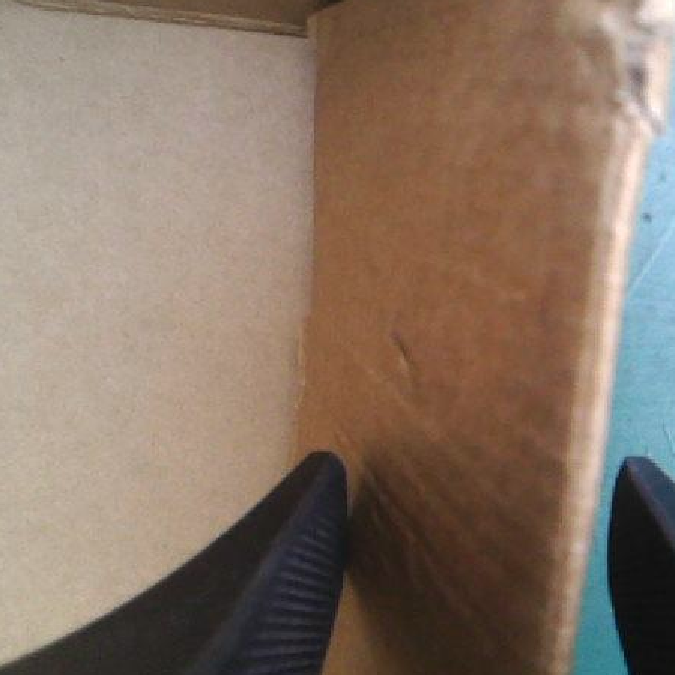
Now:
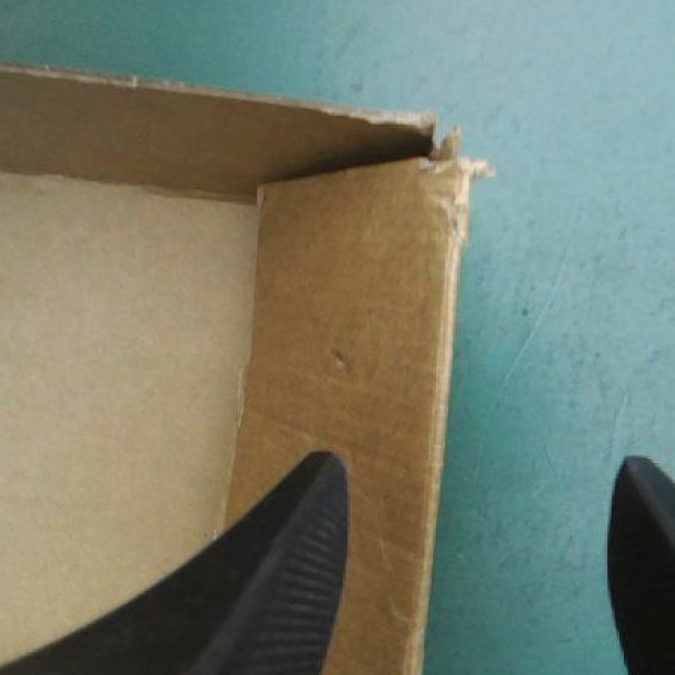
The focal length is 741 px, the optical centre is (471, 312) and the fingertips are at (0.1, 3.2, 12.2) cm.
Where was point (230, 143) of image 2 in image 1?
out of view
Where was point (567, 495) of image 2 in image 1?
out of view
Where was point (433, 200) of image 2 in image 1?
[582, 14]
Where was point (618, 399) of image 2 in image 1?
out of view
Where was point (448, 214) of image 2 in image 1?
[620, 51]
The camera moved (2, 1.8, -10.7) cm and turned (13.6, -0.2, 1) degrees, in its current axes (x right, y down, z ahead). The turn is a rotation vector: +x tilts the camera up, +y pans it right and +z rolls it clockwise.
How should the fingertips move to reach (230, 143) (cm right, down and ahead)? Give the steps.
Same point in image 1: out of view, so can't triangulate
Depth by eye ≈ 20.8 cm
Right of the camera = (x − centre x) × depth / focal length = (230 − 471) × 20.8 / 741 = -6.8 cm
Down from the camera = (y − centre y) × depth / focal length = (143 − 312) × 20.8 / 741 = -4.7 cm
From the fingertips = (right, down, depth) − fingertips = (-6.8, -4.7, 20.8) − (0.1, 3.2, 12.2) = (-6.9, -7.9, 8.6) cm
Between the fingers? no
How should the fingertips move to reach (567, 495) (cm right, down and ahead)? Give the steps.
Same point in image 1: out of view, so can't triangulate
Depth by eye ≈ 27.3 cm
Right of the camera = (x − centre x) × depth / focal length = (567 − 471) × 27.3 / 741 = 3.5 cm
Down from the camera = (y − centre y) × depth / focal length = (495 − 312) × 27.3 / 741 = 6.7 cm
From the fingertips = (right, down, depth) − fingertips = (3.5, 6.7, 27.3) − (0.1, 3.2, 12.2) = (3.4, 3.5, 15.1) cm
Between the fingers? no
